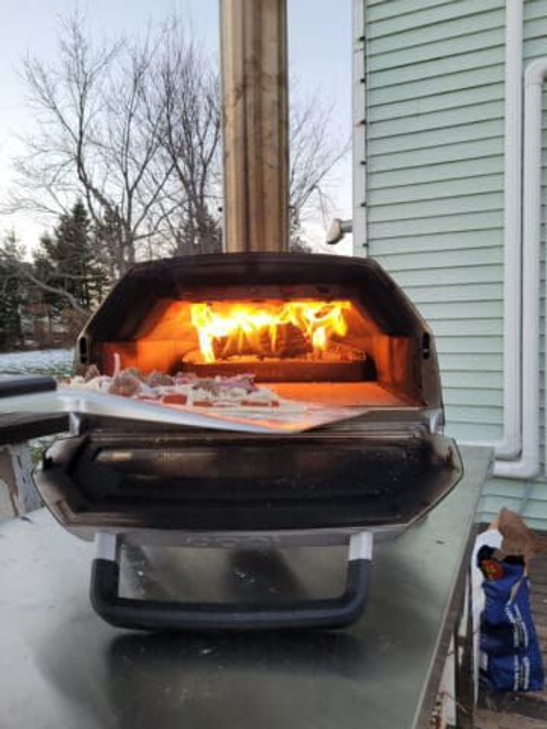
How far away from the viewer does the burning wood sit? -> 889 mm.
How far away from the viewer does the point at (543,596) sit? -> 1186 mm.
How far away from the viewer does the point at (321,334) sit? -> 877 mm.
How far away from the viewer does the oven opening sit? -> 913 mm.
How far away from the viewer does the stainless steel pizza oven @ (254,470) sit? -> 596 mm.
How far away from the viewer does the point at (102,486) sit? -> 584 mm.
How far is the point at (278,231) from where the picture was taken? -> 969 mm.
